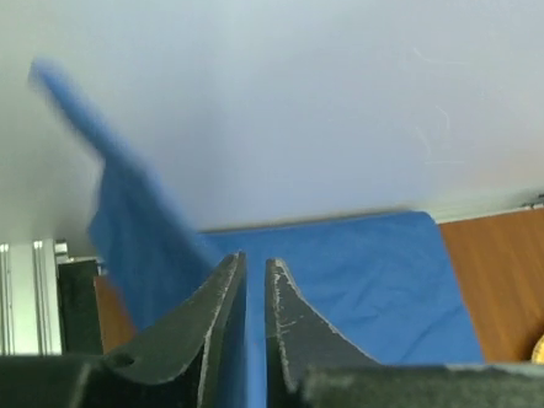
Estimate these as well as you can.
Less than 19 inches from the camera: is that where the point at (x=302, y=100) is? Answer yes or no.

yes

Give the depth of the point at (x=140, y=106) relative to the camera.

approximately 11.7 inches

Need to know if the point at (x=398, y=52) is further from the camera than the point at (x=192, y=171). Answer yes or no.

no

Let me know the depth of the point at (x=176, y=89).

approximately 11.4 inches

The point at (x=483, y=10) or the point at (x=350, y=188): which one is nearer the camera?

the point at (x=483, y=10)

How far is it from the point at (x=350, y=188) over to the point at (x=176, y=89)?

approximately 11.3 inches

